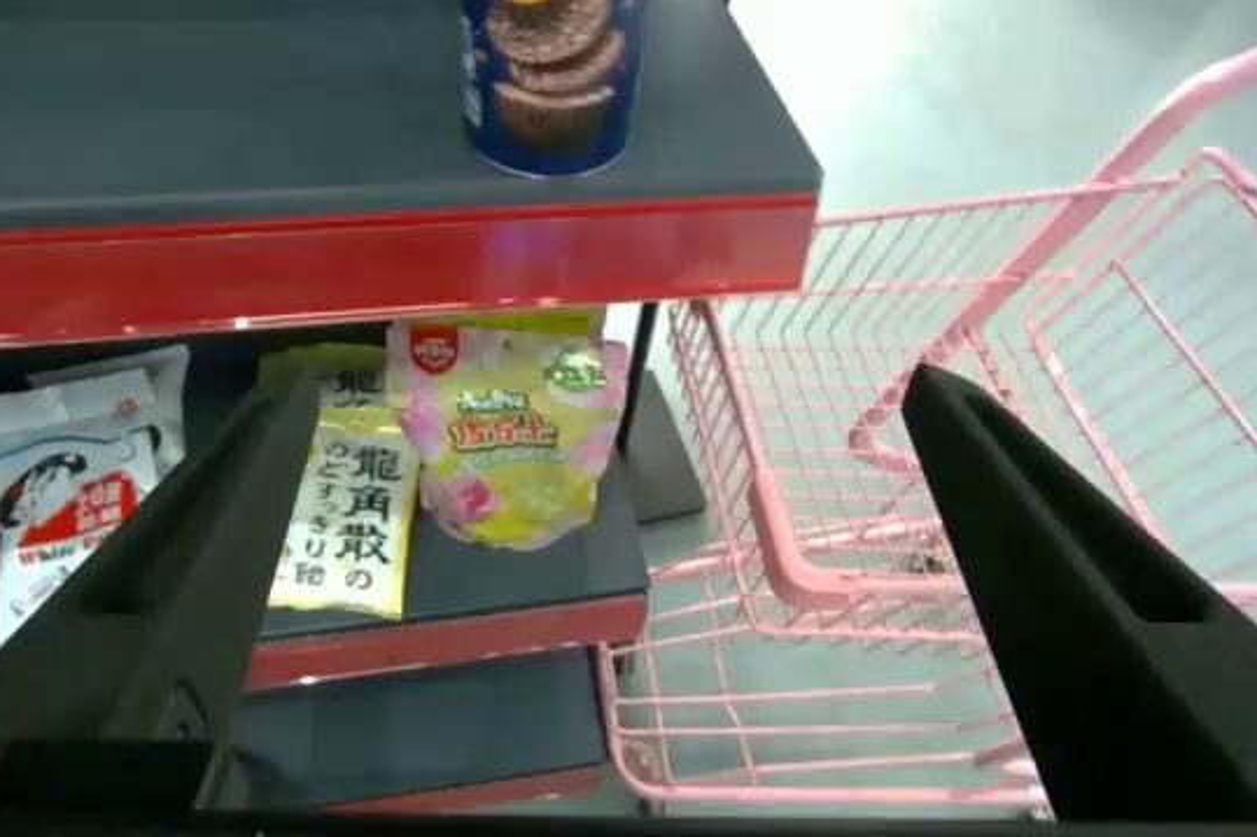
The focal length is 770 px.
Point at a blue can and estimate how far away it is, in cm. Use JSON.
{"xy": [553, 47], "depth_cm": 24.5}
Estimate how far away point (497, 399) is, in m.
0.553
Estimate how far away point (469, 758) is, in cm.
92.9
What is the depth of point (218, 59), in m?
0.325
